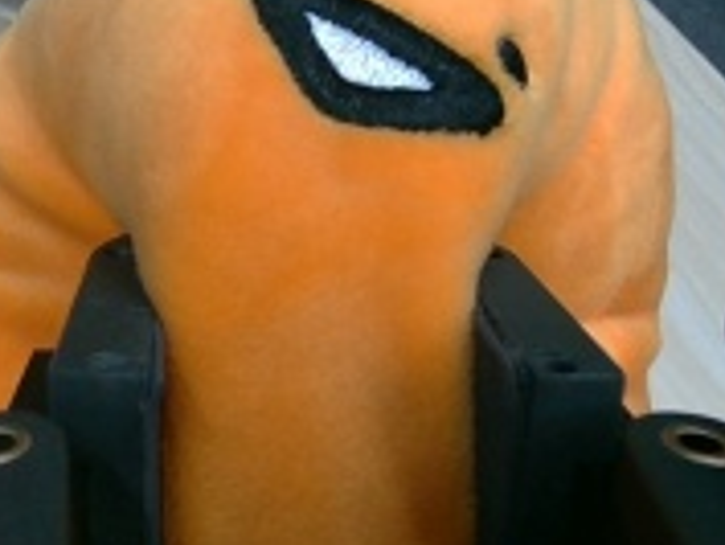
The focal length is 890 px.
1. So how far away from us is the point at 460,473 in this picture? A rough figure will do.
That's 0.08 metres.
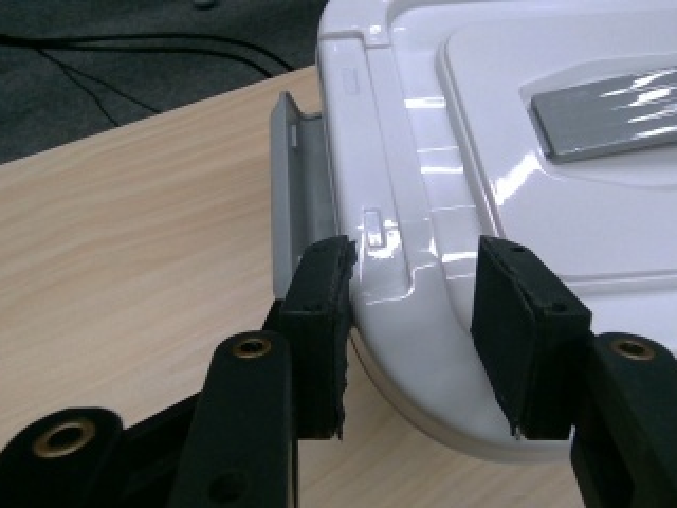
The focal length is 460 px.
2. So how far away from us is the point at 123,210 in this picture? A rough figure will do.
That's 0.29 metres.
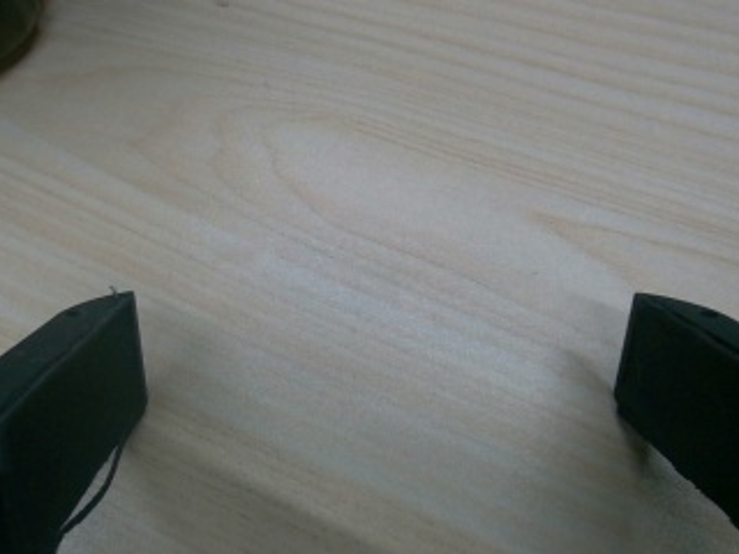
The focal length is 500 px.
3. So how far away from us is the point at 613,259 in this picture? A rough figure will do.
That's 0.12 metres.
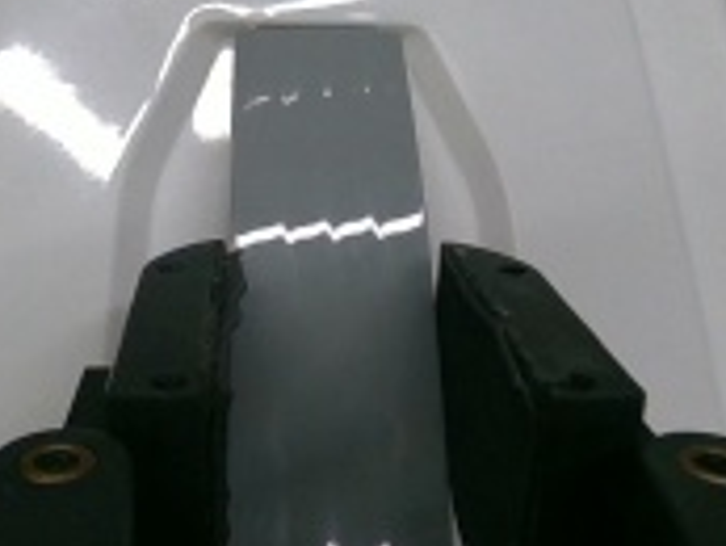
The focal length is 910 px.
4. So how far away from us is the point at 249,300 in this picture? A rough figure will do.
That's 0.12 metres.
